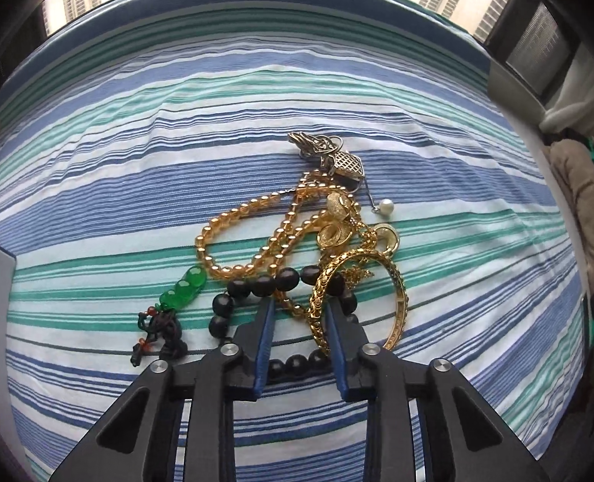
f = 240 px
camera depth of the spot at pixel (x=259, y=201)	6 in
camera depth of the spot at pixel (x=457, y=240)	6 in
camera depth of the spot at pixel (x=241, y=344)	3 in
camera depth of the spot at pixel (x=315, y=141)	6 in
